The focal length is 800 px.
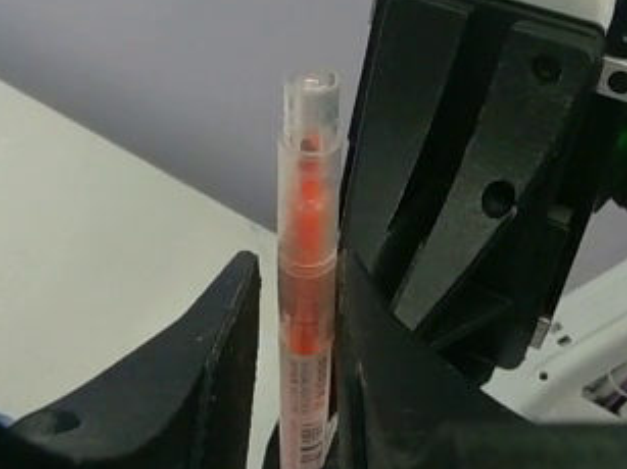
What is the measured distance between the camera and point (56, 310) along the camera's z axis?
1.997 feet

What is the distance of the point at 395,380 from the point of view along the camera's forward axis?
0.291 feet

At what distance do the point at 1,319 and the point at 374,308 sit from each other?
52.1 cm

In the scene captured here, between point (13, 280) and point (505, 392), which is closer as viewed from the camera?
point (505, 392)

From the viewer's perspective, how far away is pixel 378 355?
9.8cm

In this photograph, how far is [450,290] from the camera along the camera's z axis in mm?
188

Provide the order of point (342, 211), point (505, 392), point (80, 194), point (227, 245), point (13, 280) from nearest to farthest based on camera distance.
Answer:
point (342, 211) < point (505, 392) < point (13, 280) < point (80, 194) < point (227, 245)

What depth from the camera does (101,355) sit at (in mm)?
599

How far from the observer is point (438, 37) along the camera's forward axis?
0.194 meters

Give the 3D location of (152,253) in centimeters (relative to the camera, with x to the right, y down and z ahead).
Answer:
(-14.0, 1.6, 70.0)

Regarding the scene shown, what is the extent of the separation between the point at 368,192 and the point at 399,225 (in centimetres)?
1.1

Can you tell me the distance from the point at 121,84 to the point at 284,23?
0.186 m

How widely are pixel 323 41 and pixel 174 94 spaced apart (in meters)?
0.165

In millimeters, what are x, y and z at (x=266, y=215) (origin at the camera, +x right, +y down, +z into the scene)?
(-50, -22, 852)

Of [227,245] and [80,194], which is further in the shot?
[227,245]

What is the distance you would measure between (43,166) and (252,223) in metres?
0.206

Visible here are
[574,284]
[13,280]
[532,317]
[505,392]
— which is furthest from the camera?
[574,284]

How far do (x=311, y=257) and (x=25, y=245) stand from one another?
548 millimetres

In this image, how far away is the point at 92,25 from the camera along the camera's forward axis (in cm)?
76.7

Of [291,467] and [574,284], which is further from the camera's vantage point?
[574,284]

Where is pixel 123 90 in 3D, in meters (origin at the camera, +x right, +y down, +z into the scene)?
(-0.192, -0.146, 0.800)

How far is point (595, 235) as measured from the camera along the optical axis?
783 millimetres

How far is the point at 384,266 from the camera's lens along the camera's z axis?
19.3 cm
